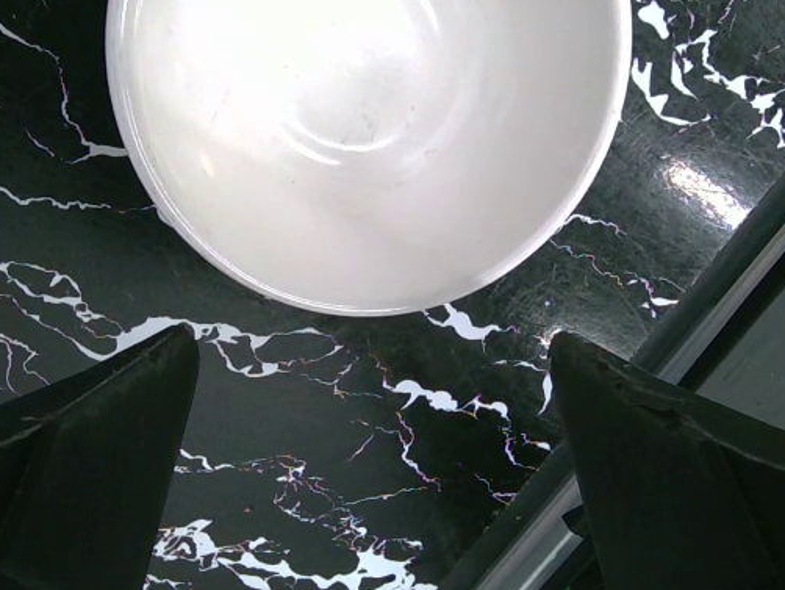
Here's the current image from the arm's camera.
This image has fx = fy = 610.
**Question:** By how much should the gripper move forward to bring its tips level with the white bowl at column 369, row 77?
**Answer:** ~75mm

